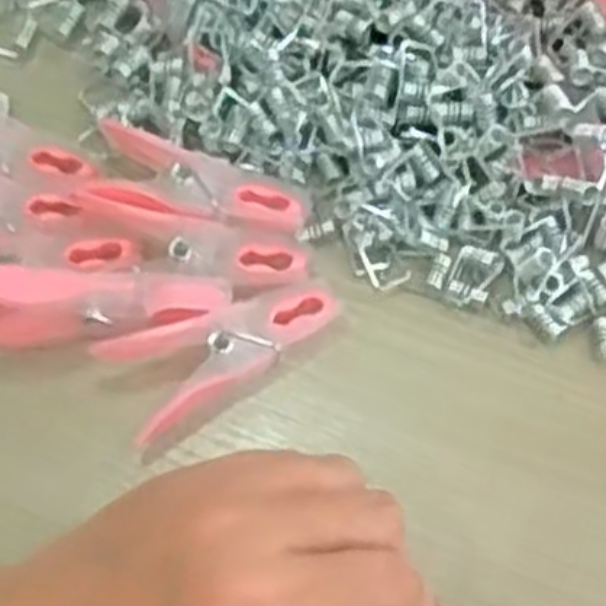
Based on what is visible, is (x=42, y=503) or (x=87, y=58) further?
(x=87, y=58)

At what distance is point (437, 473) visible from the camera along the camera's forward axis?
324 millimetres

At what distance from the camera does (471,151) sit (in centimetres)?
36.2

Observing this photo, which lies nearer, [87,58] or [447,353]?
[447,353]

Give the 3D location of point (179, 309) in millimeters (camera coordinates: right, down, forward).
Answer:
(-39, 2, 333)

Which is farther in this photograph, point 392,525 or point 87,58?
point 87,58

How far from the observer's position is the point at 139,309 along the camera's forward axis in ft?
1.099

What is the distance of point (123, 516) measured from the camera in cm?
28.0

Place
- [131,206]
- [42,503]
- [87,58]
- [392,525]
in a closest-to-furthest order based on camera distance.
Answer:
[392,525], [42,503], [131,206], [87,58]

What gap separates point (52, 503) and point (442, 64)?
0.198 meters

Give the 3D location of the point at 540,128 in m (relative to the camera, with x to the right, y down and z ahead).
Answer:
(0.082, -0.060, 0.361)

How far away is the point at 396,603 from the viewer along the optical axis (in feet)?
0.827

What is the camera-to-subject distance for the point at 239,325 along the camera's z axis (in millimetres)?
334

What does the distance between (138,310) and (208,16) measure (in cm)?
12.1

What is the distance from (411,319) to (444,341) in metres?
0.013

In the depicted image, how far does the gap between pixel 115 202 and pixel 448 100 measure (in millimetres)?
119

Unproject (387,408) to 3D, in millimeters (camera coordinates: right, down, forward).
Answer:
(27, 34, 333)

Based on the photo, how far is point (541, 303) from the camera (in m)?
0.341

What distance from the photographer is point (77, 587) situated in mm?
261

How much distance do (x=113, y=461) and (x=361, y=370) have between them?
0.271 feet

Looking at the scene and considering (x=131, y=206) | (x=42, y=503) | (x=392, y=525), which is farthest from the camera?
(x=131, y=206)

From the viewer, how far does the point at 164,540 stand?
0.259 m

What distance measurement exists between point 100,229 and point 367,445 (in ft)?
0.374
